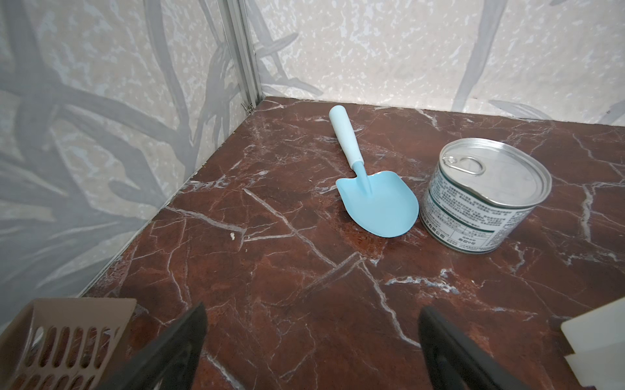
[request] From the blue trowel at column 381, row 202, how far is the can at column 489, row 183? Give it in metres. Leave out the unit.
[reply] 0.091
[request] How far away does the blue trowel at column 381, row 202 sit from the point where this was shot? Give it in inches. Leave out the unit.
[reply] 9.1
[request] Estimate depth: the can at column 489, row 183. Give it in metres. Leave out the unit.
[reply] 0.169
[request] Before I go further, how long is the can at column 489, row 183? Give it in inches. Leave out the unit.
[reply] 3.7
